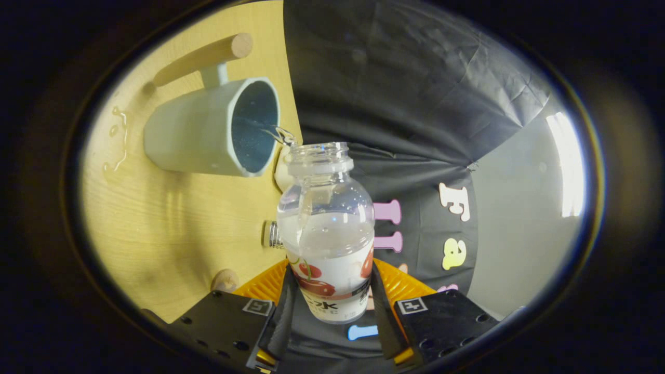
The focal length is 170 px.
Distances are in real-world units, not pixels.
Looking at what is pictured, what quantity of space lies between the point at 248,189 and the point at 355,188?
364 mm

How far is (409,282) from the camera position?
0.093m

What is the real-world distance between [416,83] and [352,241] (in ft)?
2.984

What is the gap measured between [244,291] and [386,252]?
2.801ft

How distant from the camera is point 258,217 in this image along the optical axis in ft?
1.471

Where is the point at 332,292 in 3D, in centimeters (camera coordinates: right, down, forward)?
(-0.3, 8.0, 10.1)

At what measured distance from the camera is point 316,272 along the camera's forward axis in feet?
0.314

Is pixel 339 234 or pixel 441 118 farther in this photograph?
pixel 441 118

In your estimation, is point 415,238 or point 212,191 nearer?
point 212,191

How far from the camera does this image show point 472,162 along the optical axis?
112.3cm

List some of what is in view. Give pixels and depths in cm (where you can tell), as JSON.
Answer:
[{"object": "wooden table", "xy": [171, 228]}, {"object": "pale wall", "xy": [519, 218]}, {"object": "clear plastic bottle", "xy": [326, 223]}, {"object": "wooden handle", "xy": [205, 58]}, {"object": "small round wooden disc", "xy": [225, 280], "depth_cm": 24.1}, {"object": "pale green cup", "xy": [208, 130], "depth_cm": 7.6}]

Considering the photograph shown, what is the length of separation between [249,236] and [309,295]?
0.351 m

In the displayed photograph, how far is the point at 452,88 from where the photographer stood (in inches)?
21.52

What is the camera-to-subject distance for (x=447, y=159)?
113.6cm

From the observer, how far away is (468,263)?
844mm

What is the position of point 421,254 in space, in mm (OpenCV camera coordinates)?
(484, 401, 830)

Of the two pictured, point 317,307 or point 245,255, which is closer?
point 317,307

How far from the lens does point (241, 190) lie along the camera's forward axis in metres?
0.350
